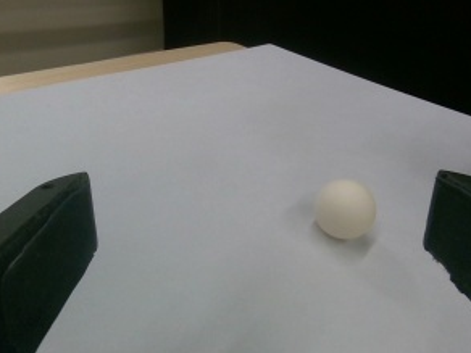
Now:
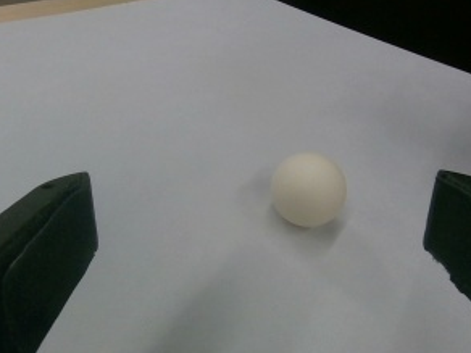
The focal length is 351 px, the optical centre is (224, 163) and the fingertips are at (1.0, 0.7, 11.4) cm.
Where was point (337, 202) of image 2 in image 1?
[369, 219]
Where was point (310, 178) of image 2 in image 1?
[346, 197]
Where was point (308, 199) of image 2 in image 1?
[345, 214]
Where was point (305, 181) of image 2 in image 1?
[342, 200]
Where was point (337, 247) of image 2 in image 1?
[369, 258]
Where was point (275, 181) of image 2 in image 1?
[317, 201]
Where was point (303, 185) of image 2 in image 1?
[341, 203]
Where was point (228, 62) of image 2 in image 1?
[269, 110]
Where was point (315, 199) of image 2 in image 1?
[351, 215]
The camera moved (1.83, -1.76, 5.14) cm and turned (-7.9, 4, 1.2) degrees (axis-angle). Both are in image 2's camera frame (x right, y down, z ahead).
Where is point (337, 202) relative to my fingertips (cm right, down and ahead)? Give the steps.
Match in image 1: (369, 219)
Lens distortion: small
With the camera's turn undone = (369, 219) rotated by (7.9, -4, -1.2) degrees = (340, 167)
Disparity in y = 167 - 202 = -35 px
Pixels from centre = 167 - 163 = 4 px
Depth = (focal length * move down - pixels from centre * move ahead) / disparity = (351 * (-1.76) - 4 * 5.14) / (-35) = (-617.76 - 20.56) / (-35) = -638.32 / (-35) = 18.2 cm
Right of the camera = (x - centre x) * depth / focal length = (337 - 224) * 18.2 / 351 = 5.9 cm
Down from the camera = (y - centre y) * depth / focal length = (202 - 163) * 18.2 / 351 = 2.0 cm
From the fingertips = (right, down, depth) - fingertips = (5.9, 2.0, 18.2) - (1.0, 0.7, 11.4) = (4.9, 1.3, 6.8) cm
Between the fingers? no
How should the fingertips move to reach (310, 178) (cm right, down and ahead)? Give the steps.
Match in image 1: (346, 197)
Lens distortion: small
With the camera's turn undone = (346, 197) rotated by (7.9, -4, -1.2) degrees = (319, 146)
Disparity in y = 146 - 178 = -32 px
Pixels from centre = 146 - 163 = -17 px
Depth = (focal length * move down - pixels from centre * move ahead) / disparity = (351 * (-1.76) - (-17) * 5.14) / (-32) = (-617.76 - (-87.38)) / (-32) = -530.38 / (-32) = 16.6 cm
Right of the camera = (x - centre x) * depth / focal length = (310 - 224) * 16.6 / 351 = 4.1 cm
Down from the camera = (y - centre y) * depth / focal length = (178 - 163) * 16.6 / 351 = 0.7 cm
From the fingertips = (right, down, depth) - fingertips = (4.1, 0.7, 16.6) - (1.0, 0.7, 11.4) = (3.1, 0.0, 5.2) cm
Between the fingers? no
